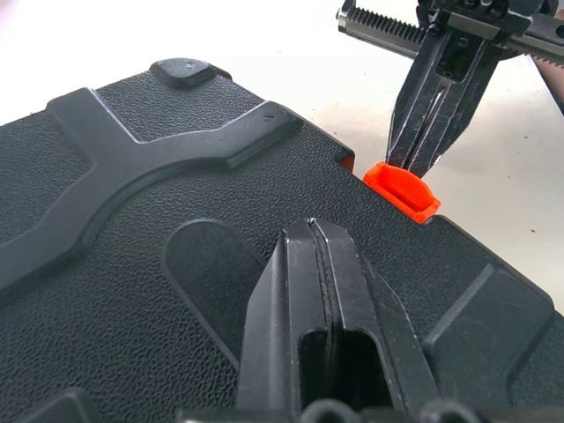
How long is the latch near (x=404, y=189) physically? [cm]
2.8 cm
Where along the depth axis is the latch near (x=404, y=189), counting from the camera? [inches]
5.0 in
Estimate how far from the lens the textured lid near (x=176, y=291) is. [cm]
9.5 cm
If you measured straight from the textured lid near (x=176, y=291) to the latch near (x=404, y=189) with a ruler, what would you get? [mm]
85 mm
